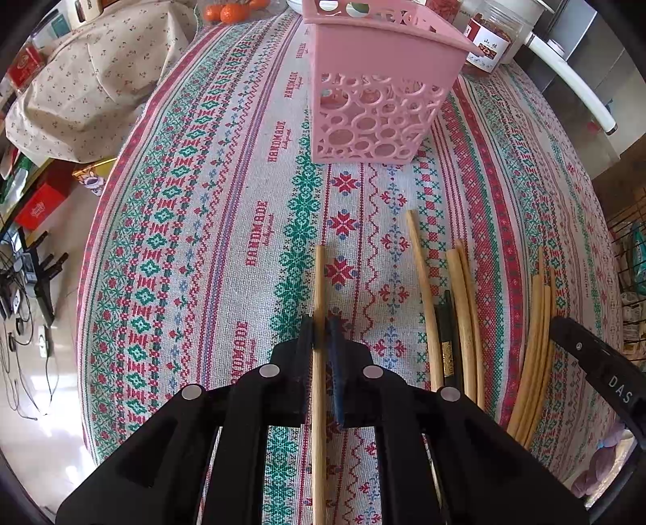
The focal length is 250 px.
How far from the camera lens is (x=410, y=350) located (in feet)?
0.41

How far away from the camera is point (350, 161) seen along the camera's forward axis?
0.15m

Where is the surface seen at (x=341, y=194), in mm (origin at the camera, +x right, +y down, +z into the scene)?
(12, -43, 148)

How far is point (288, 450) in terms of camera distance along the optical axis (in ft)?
0.35

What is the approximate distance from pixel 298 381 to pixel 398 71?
5.22 inches

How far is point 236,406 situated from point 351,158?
148mm

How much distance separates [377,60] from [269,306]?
0.13m

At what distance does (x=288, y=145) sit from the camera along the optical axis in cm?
15.7

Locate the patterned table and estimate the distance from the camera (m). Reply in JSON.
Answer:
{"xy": [225, 226], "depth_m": 0.139}

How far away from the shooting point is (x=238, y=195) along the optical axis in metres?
0.14

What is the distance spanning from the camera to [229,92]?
0.554ft

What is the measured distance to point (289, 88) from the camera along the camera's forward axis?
173 millimetres

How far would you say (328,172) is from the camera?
0.500ft

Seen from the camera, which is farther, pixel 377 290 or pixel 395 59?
pixel 377 290

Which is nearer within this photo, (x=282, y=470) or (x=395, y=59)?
(x=395, y=59)

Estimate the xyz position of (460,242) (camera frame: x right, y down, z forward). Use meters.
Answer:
(0.088, -0.014, 0.142)

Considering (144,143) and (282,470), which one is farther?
(144,143)

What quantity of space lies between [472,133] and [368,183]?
0.431 feet
